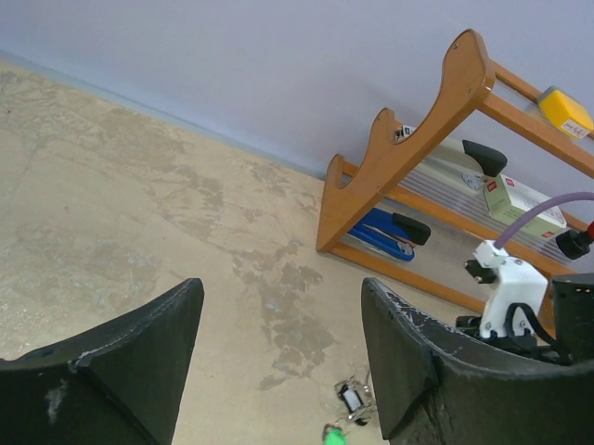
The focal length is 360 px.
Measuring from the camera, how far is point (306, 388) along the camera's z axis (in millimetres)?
408

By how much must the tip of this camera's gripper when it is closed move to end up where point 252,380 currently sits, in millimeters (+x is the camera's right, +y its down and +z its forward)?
(-44, 142, 239)

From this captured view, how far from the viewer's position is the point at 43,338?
325 mm

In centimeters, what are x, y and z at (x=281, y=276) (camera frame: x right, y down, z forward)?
(-2.6, 6.7, 47.2)

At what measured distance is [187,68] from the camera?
0.50 meters

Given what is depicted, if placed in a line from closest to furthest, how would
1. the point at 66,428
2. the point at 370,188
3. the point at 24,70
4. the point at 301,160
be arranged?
the point at 66,428
the point at 370,188
the point at 24,70
the point at 301,160

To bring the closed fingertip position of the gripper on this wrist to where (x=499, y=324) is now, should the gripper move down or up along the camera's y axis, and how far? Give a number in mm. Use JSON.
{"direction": "down", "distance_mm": 60}

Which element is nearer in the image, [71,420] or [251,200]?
[71,420]

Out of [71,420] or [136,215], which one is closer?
[71,420]

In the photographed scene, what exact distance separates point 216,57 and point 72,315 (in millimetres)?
361

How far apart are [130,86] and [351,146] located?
1.136ft

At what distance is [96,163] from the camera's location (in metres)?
0.44

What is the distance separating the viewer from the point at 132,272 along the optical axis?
39.1 cm

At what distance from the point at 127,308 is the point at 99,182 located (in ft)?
0.53

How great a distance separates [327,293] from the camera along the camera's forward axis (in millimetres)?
490

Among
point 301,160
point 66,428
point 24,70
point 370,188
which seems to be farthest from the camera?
point 301,160

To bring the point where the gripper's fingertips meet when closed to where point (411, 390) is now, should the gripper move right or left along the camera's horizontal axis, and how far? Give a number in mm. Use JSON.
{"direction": "right", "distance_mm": 34}

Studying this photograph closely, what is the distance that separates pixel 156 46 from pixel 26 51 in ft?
0.58

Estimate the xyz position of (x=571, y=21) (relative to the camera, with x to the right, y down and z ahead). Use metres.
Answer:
(0.321, -0.243, 0.427)

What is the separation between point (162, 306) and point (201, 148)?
1.493 ft

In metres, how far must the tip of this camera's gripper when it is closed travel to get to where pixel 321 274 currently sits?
0.36

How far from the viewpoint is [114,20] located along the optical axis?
450 millimetres

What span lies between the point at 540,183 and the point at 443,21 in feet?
1.15

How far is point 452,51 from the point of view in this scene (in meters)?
0.36

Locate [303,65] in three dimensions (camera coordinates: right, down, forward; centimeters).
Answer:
(0.2, -21.9, 49.1)

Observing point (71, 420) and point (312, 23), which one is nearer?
point (71, 420)

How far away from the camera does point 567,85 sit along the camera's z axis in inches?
19.23
